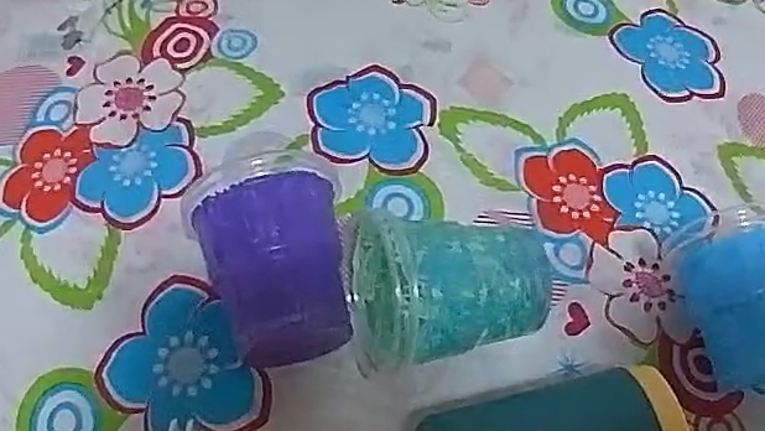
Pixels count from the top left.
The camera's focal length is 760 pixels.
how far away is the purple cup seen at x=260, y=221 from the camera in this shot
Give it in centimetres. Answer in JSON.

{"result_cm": 32}

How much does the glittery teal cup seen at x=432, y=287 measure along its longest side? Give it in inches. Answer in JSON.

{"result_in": 4}

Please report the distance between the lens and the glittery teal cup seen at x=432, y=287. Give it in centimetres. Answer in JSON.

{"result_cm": 31}

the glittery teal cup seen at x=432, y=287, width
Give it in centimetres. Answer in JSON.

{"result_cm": 6}

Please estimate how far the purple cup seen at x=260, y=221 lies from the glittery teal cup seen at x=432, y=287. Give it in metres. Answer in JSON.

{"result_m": 0.08}

